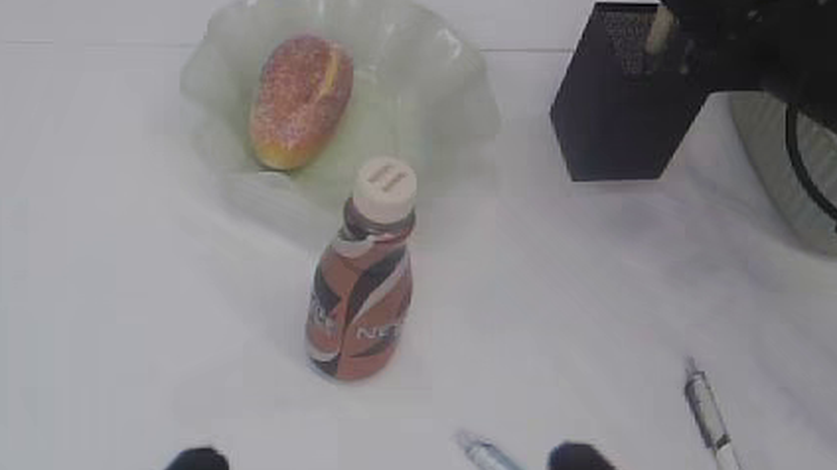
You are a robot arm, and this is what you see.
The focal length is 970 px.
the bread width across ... 5.8 cm
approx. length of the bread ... 9.6 cm
